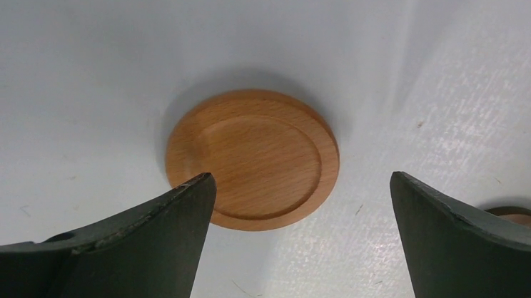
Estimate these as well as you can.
Is the tan coaster at 253,137 on the gripper's line, within 1 cm? (Y/N)
=> N
